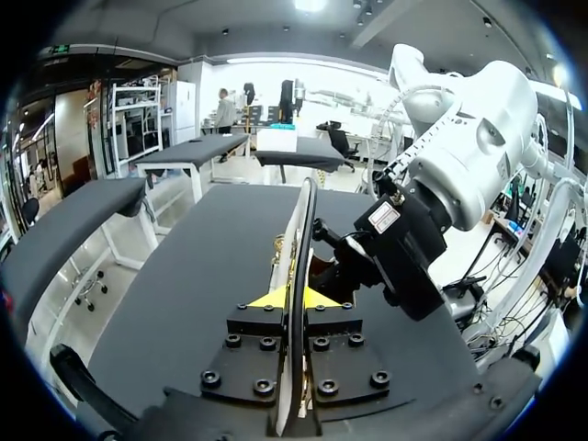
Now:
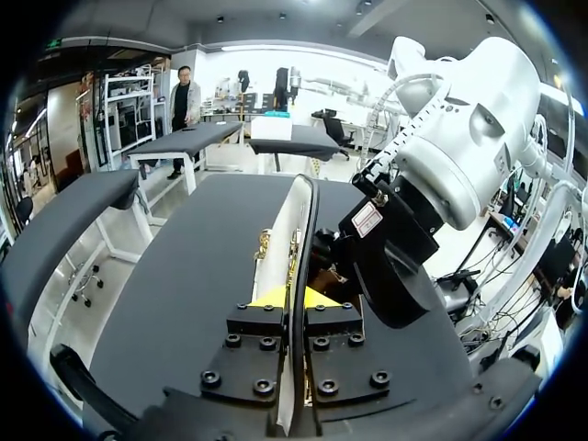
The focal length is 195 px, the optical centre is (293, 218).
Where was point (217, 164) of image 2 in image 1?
[223, 176]
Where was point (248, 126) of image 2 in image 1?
[254, 138]
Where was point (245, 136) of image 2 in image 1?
[251, 148]
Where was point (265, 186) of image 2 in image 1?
[272, 195]
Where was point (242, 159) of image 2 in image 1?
[248, 171]
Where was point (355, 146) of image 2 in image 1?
[360, 158]
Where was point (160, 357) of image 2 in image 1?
[162, 359]
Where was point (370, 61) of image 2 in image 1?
[373, 71]
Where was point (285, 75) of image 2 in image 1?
[290, 87]
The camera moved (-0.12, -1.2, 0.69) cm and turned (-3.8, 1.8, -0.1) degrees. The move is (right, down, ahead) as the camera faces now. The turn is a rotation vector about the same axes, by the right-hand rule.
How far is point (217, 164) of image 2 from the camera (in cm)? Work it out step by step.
In image 1: (223, 176)
Lens distortion: too large to triangulate
Depth ≈ 312.7 cm
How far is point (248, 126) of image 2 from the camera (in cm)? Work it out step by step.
In image 1: (254, 138)
Lens distortion: too large to triangulate
Depth ≈ 449.0 cm
